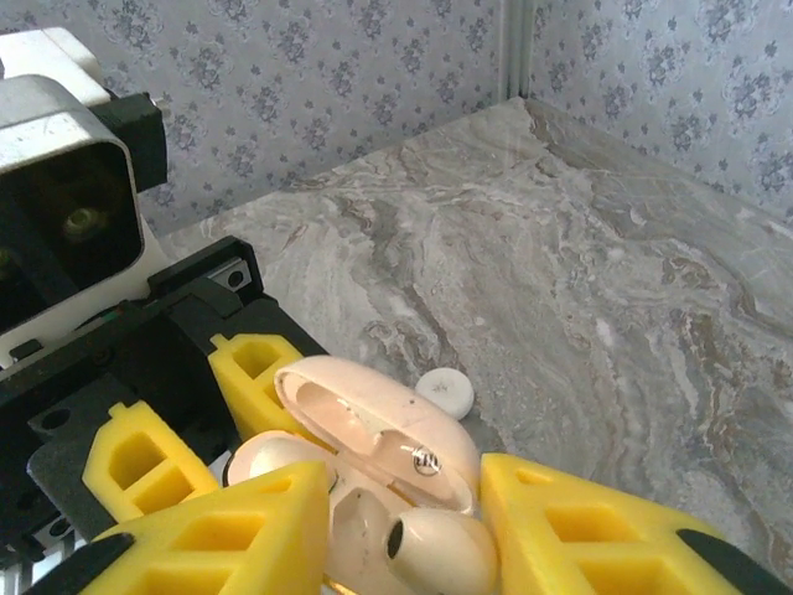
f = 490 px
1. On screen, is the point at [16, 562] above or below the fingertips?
below
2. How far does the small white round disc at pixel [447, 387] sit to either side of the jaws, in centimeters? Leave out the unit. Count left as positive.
-4.1
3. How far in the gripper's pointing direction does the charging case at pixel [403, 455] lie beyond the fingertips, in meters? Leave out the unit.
0.012
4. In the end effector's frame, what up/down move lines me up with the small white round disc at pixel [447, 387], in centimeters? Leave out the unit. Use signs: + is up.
-16.4
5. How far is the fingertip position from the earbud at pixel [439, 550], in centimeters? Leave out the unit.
1.8
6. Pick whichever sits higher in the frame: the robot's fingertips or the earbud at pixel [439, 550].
the robot's fingertips
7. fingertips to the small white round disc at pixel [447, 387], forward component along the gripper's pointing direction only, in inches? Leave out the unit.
10.2
